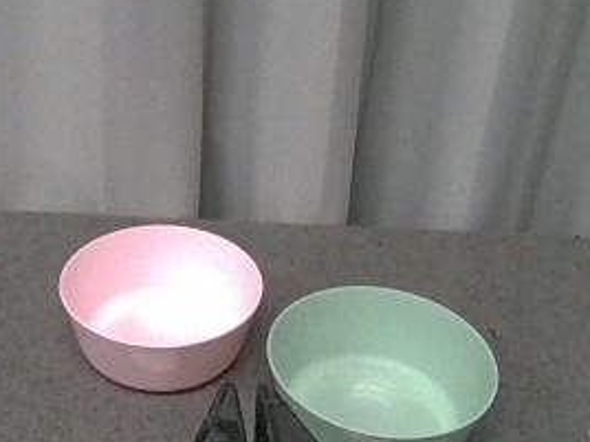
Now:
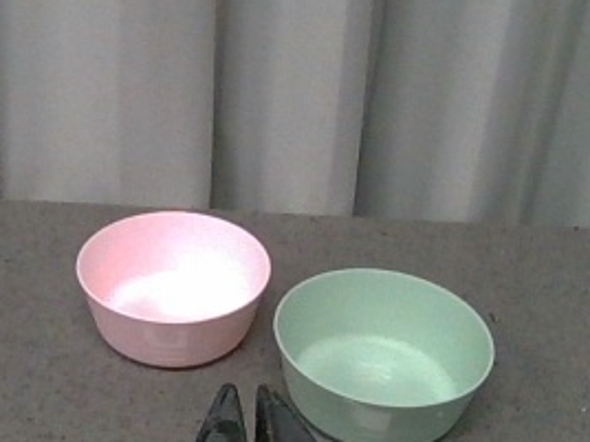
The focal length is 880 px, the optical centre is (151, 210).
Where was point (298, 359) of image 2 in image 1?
[292, 383]
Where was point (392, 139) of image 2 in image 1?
[388, 145]
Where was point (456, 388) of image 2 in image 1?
[459, 412]
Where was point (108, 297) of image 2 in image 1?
[92, 318]
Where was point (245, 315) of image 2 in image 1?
[236, 336]
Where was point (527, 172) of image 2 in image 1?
[526, 178]
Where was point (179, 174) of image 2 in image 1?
[167, 182]
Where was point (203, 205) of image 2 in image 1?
[192, 214]
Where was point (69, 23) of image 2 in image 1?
[50, 27]
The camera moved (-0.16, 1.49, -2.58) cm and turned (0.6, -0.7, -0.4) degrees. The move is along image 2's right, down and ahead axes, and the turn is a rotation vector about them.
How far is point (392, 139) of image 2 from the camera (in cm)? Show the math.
In image 1: (388, 145)
Lens distortion: small
Without the rotation = (388, 145) rotated by (-0.6, 0.7, 0.4) degrees = (400, 156)
Shift in y = 156 - 139 = 17 px
Pixels from centre = 156 - 210 = -54 px
Depth = (focal length × move down - pixels from centre × move ahead) / shift = (880 × 1.49 - (-54) × (-2.58)) / 17 = (1311.2 - 139.32) / 17 = 1171.88 / 17 = 68.9 cm
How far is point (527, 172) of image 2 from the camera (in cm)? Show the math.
In image 1: (526, 178)
Lens distortion: small
Without the rotation = (526, 178) rotated by (-0.6, 0.7, 0.4) degrees = (539, 190)
Shift in y = 190 - 172 = 18 px
Pixels from centre = 190 - 210 = -20 px
Depth = (focal length × move down - pixels from centre × move ahead) / shift = (880 × 1.49 - (-20) × (-2.58)) / 18 = (1311.2 - 51.6) / 18 = 1259.6 / 18 = 70.0 cm
